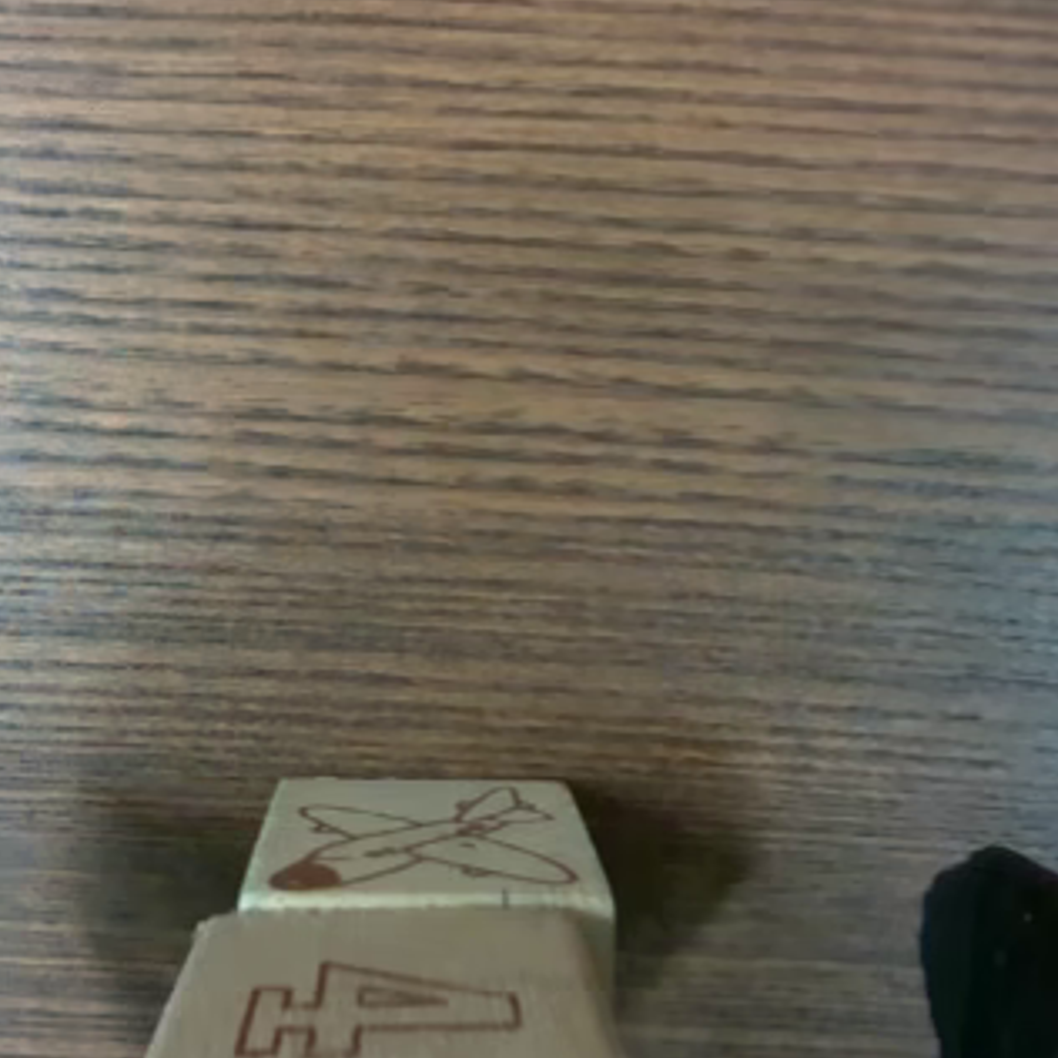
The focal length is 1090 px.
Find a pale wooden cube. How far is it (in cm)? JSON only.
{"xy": [423, 1019], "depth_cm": 7.5}
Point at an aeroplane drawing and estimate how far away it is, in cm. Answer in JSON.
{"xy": [386, 842], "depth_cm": 9.9}
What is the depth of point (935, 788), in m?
0.118
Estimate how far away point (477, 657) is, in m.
0.115
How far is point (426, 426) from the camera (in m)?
0.113
